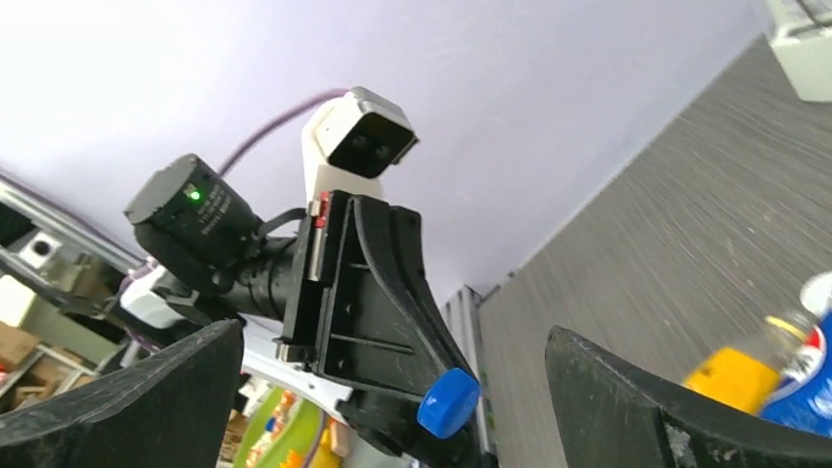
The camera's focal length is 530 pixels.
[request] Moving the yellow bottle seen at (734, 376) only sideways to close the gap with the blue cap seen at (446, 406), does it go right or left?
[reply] left
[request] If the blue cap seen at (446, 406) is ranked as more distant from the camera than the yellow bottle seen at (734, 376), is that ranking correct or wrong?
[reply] wrong
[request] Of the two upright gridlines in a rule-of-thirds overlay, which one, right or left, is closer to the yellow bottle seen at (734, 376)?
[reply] right
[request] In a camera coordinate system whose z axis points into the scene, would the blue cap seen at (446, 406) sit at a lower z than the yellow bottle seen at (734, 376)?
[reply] yes
